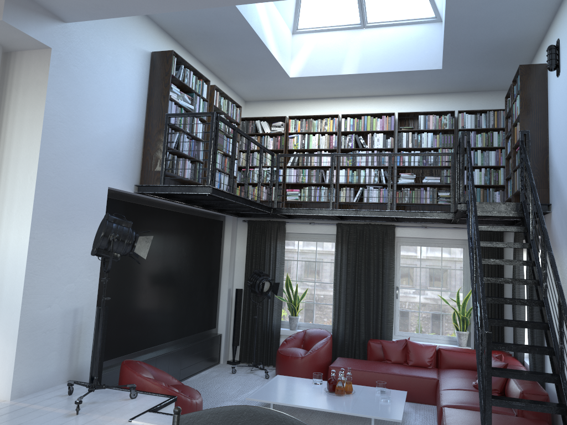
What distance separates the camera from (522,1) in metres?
5.05

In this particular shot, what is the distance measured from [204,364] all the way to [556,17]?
649cm

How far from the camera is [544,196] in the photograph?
5421 mm

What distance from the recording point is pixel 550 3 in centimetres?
505

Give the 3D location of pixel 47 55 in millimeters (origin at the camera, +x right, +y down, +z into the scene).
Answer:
(-2092, -1219, 4356)

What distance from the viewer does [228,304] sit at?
8238mm

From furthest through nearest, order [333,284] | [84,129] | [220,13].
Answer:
[333,284] > [220,13] > [84,129]

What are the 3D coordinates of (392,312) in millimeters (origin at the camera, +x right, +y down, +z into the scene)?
(1689, 1856, 7579)

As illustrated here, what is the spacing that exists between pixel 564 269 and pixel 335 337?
385 centimetres

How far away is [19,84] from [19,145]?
1.86 feet

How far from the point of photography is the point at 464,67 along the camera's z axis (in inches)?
267

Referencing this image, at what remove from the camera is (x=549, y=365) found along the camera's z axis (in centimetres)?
533

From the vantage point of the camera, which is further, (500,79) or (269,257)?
(269,257)

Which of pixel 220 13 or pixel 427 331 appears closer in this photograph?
pixel 220 13

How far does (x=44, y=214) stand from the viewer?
4.29 m

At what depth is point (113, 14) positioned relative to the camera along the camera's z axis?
14.2 ft

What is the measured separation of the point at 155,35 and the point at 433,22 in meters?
3.88

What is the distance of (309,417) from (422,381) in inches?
67.3

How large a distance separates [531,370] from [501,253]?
1.91 metres

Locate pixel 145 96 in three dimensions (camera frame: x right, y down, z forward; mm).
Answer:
(-1626, -1134, 5774)

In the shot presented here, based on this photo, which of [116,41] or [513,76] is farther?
[513,76]

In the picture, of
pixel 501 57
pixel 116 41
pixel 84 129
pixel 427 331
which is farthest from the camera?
pixel 427 331

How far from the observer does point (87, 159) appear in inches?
190
